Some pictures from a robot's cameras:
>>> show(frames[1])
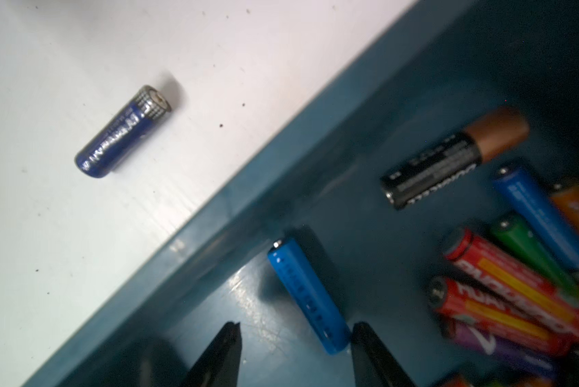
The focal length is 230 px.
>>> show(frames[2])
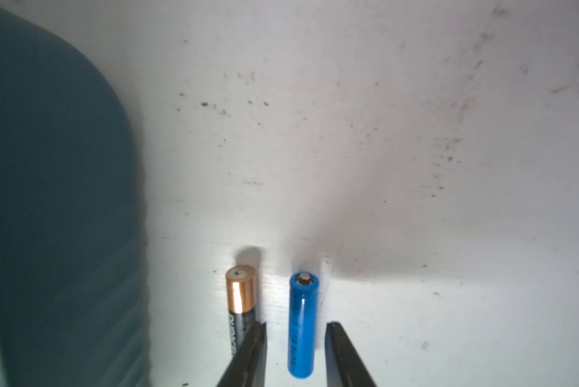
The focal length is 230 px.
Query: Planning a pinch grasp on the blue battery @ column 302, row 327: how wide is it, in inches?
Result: 0.5
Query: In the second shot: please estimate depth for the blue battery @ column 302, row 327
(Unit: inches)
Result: 4.2
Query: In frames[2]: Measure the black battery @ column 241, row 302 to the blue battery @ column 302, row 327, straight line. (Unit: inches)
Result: 1.2
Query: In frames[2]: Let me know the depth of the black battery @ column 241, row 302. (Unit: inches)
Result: 4.1
